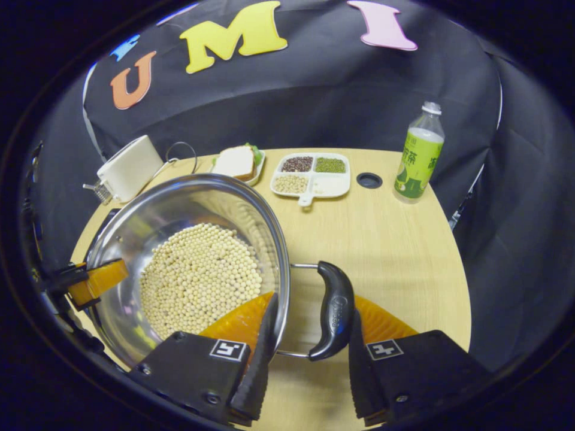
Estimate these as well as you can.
[request] Checking: how far is the green plastic bottle located at <418, 157> from my camera right now in inches? Digits only.
[reply] 9.2
[request] How far away does the round wooden table located at <387, 239> sit from the point where this was shot in inches? Digits only.
[reply] 10.7
[request] How far off is the surface at <427, 273> from whoever took this picture in inches? Digits only.
[reply] 8.5
[request] How far does the camera sit from the surface at <468, 199> in inches? Digits only.
[reply] 24.0
[request] Looking at this photo, what's the depth of the surface at <315, 176> in inches? Digits only.
[reply] 15.3
[request] The surface at <390, 215>: more than 4.9 in from the lens or not?
[reply] yes
